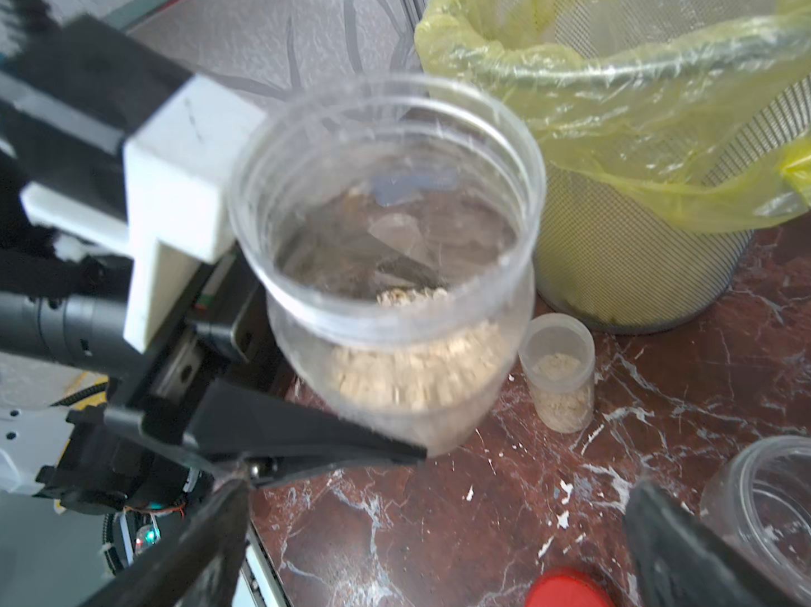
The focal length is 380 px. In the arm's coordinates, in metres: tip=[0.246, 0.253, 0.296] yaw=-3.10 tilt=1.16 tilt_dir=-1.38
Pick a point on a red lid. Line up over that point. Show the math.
Red lid: pixel (565, 592)
Going straight down, the gripper lands at: (550, 571)
Offset right in the image: about 0.009 m
Offset up in the image: about -0.012 m
Image right, in the arm's axes = (cos(yaw), sin(yaw)) = (cos(-3.10), sin(-3.10)) = (-0.999, -0.042)
Image up, in the arm's axes = (-sin(yaw), cos(yaw)) = (0.042, -0.999)
Move = offset right * image right + offset up * image up = 0.009 * (-0.999, -0.042) + (-0.012) * (0.042, -0.999) = (-0.009, 0.012) m
Target = tip + move = (0.246, 0.253) + (-0.009, 0.012) = (0.237, 0.265) m
Length of the move = sqrt((-0.009)^2 + 0.012^2) = 0.015 m
Lined up before the move (within 0.02 m)? 0.015 < 0.02, so yes
